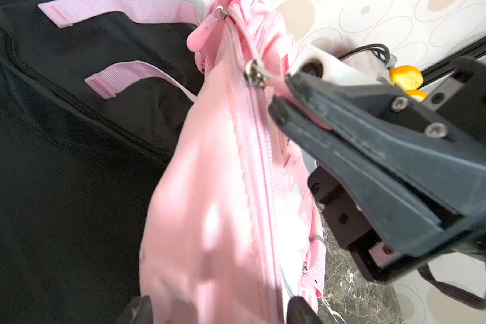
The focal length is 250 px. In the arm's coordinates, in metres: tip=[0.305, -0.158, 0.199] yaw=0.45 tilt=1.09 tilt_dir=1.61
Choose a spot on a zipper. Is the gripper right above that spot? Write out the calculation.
Zipper: pixel (63, 94)
Where the gripper would land: (115, 307)
Offset right in the picture ≈ -0.075 m
Offset up in the picture ≈ 0.155 m
Picture right, in the arm's axes = (cos(yaw), sin(yaw)) = (cos(0.45), sin(0.45)) = (0.900, 0.435)
Picture up, in the arm's axes = (-sin(yaw), cos(yaw)) = (-0.435, 0.900)
Move = offset right × picture right + offset up × picture up = -0.075 × (0.900, 0.435) + 0.155 × (-0.435, 0.900) = (-0.135, 0.107) m
Goal = tip + move = (0.305, -0.158) + (-0.135, 0.107) = (0.170, -0.051) m
Length of the move = √((-0.135)² + 0.107²) = 0.172 m
Lined up (within 0.02 m)? 0.172 ≥ 0.02, so no
